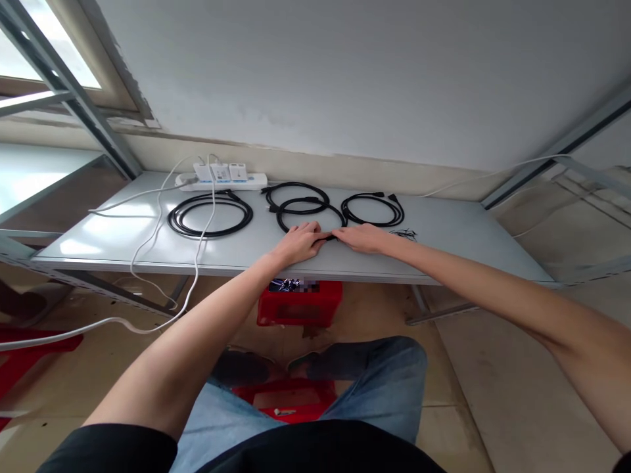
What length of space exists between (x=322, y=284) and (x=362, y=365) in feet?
1.122

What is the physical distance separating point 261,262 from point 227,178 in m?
0.369

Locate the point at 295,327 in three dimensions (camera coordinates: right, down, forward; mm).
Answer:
(-97, 578, 1008)

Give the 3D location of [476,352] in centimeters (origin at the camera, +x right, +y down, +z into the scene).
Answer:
(63.6, 60.9, 81.7)

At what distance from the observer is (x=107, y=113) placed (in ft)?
1.547

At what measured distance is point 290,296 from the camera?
704 millimetres

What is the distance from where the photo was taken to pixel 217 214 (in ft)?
1.686

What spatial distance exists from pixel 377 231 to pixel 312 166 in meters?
0.361

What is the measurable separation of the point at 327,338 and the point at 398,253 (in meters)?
0.906

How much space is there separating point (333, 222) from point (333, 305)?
0.450 metres

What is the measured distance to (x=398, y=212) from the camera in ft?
1.978

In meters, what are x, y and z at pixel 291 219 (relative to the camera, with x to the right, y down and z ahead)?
(-0.061, -0.056, 0.525)

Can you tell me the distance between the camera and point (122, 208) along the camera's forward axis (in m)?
0.515

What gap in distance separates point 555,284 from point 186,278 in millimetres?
1272

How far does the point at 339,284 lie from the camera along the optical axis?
682 millimetres

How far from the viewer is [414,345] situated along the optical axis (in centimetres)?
61.1

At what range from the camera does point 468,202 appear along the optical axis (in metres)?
0.718

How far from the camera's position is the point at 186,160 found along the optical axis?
20.14 inches
